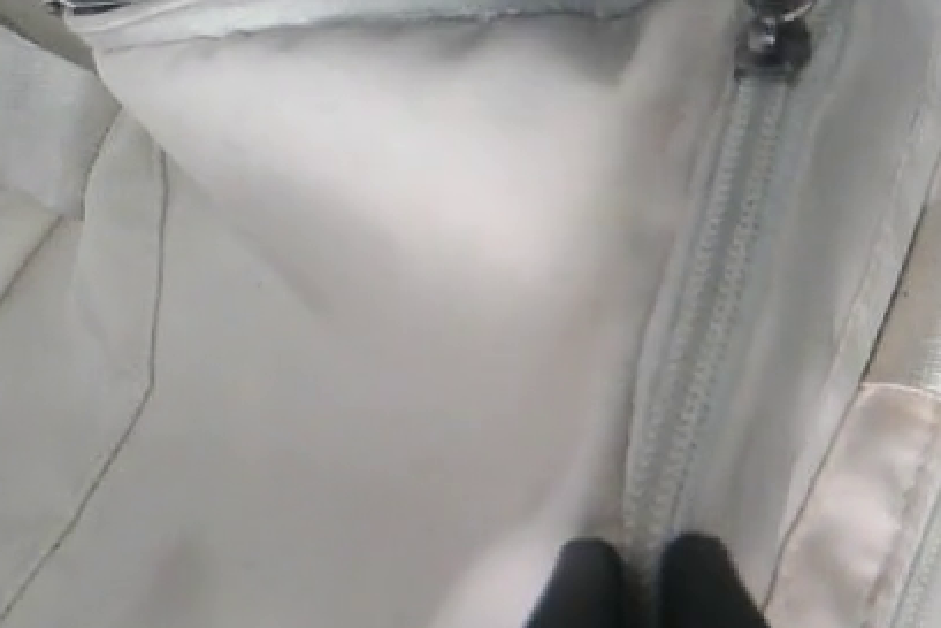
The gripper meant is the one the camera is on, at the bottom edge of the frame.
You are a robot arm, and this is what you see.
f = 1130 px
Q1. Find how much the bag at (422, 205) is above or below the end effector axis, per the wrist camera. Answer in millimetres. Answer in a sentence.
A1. In the wrist view, the vertical jog that puts the tool tip in line with the bag is 19 mm up.

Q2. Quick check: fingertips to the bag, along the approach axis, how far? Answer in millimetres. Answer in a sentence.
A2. In the gripper's forward direction, the gap from the tips to the bag measures 101 mm.

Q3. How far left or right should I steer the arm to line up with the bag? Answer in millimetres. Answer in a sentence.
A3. The left-right offset of the bag with respect to the end effector is 39 mm to the left.

